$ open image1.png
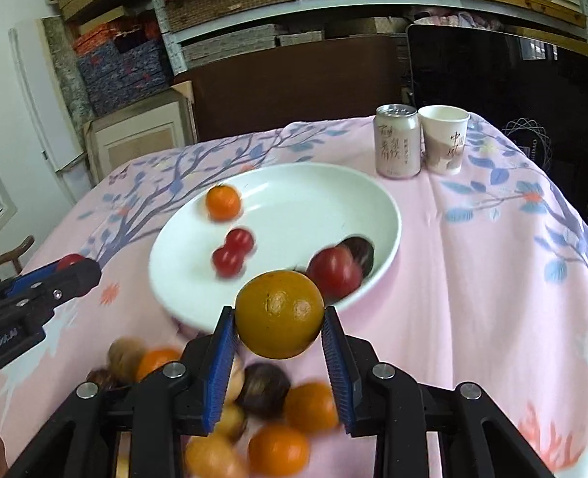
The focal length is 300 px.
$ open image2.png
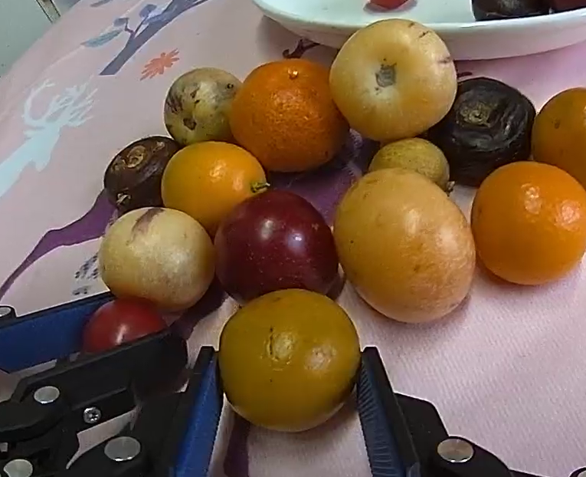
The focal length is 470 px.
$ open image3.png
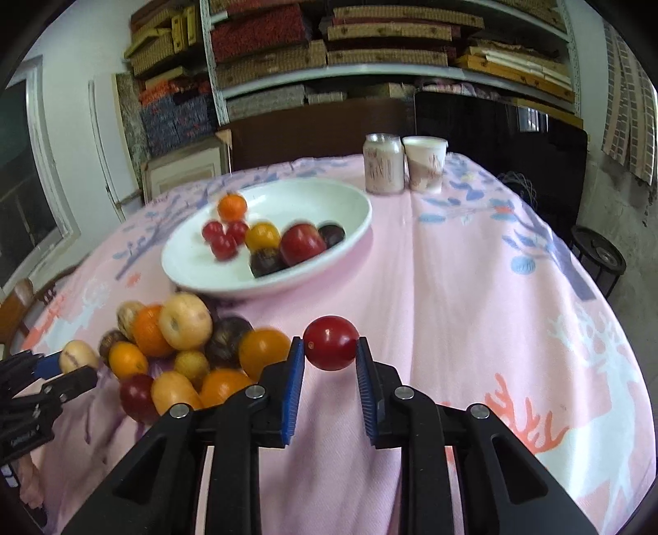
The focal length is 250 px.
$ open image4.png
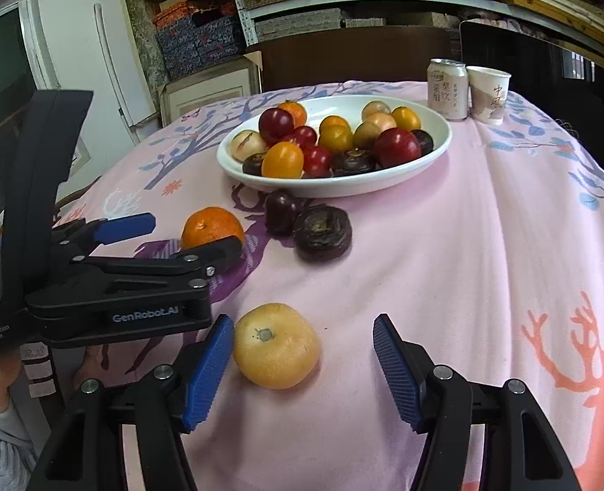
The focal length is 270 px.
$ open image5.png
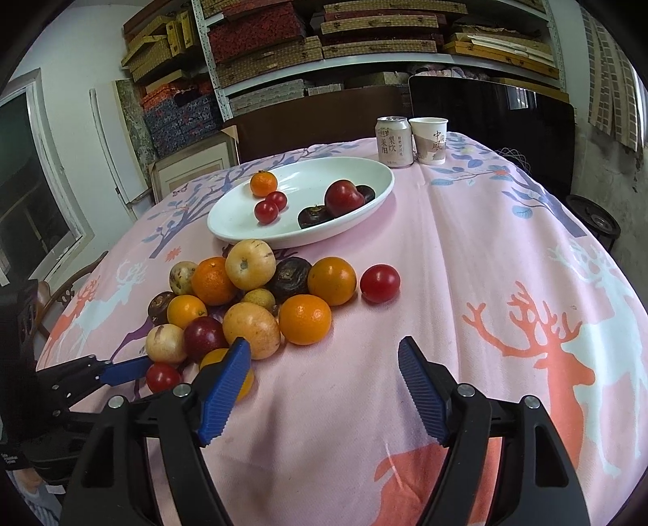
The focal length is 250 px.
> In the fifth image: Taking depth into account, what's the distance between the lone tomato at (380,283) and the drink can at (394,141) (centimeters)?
31.4 centimetres
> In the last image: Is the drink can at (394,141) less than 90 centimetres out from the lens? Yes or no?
Yes
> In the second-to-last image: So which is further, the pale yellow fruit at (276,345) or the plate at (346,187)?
The plate
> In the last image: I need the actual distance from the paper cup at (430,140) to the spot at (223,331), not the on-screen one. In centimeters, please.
42.5 centimetres
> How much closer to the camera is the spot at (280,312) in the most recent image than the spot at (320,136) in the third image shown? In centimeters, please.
83.6 centimetres
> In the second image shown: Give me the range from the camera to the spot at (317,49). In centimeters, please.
25.4 centimetres
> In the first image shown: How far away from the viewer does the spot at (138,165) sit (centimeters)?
60.4 centimetres
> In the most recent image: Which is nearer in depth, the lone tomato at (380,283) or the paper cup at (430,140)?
The lone tomato
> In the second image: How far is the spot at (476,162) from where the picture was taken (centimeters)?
15.0 centimetres
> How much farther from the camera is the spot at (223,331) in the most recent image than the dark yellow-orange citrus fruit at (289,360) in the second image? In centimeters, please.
6.6 centimetres
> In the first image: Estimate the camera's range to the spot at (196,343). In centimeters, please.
9.6 centimetres
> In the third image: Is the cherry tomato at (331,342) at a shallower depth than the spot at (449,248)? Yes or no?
Yes
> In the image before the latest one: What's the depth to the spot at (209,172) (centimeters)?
31.9 centimetres
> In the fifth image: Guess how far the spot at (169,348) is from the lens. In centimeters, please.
16.6 centimetres
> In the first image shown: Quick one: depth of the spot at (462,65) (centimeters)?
78.3 centimetres
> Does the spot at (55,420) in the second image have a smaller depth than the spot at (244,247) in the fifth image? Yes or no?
Yes
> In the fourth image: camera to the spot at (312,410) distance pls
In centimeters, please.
11.5 centimetres
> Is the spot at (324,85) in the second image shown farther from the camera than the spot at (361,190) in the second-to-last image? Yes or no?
No
